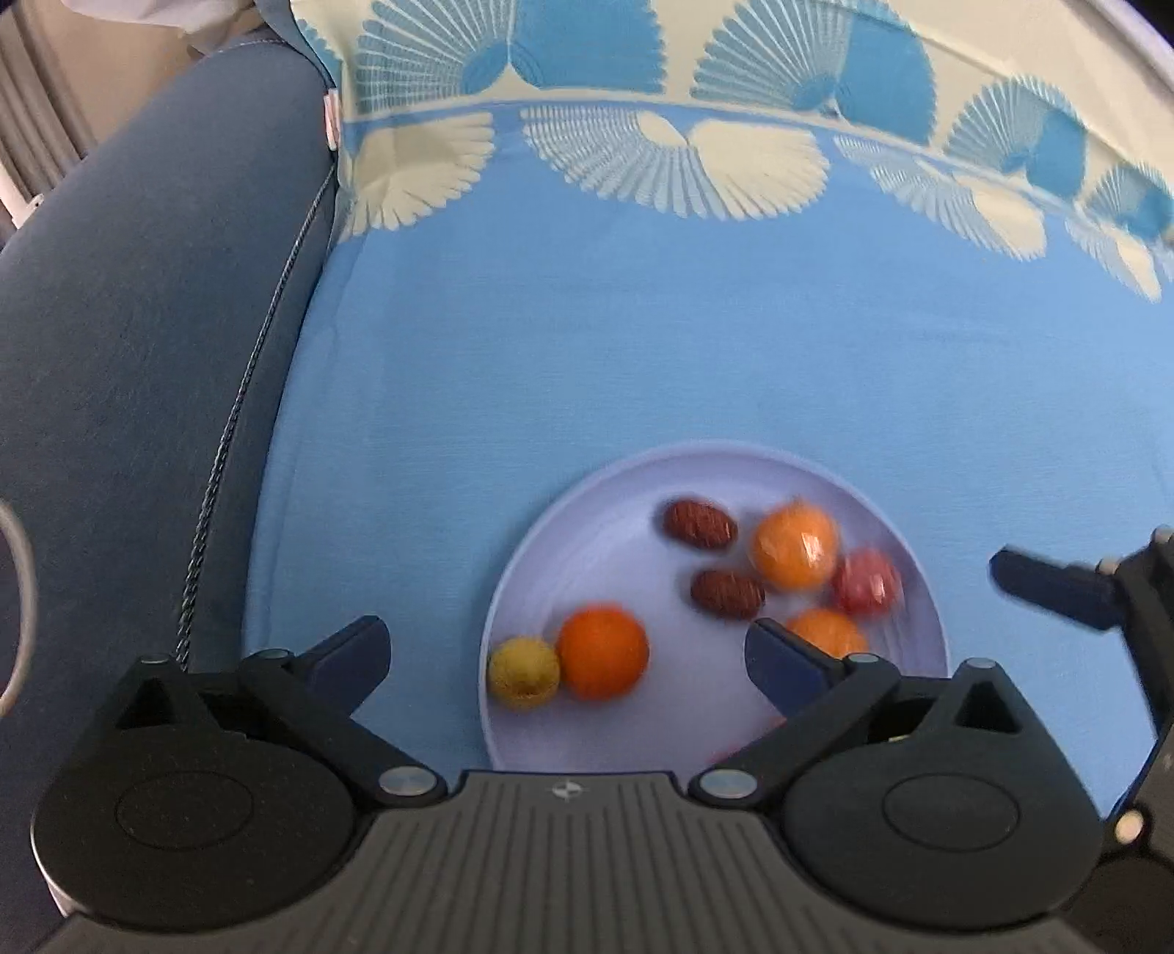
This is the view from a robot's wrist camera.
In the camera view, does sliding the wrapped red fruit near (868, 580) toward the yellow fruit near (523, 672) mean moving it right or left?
Left
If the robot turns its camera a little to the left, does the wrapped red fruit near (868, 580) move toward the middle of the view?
No
